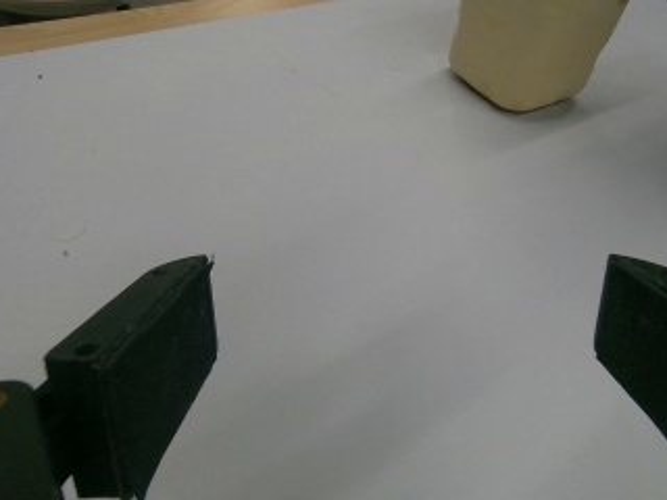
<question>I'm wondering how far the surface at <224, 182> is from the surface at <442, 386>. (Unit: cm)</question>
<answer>15.2 cm</answer>
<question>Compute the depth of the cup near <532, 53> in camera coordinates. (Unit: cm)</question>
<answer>26.5 cm</answer>
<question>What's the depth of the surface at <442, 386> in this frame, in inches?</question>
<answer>6.8 in</answer>
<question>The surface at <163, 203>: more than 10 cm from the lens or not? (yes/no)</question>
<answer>yes</answer>
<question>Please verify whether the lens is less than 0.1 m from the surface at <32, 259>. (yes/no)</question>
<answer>no</answer>
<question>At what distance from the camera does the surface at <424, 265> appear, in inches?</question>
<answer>8.4 in</answer>
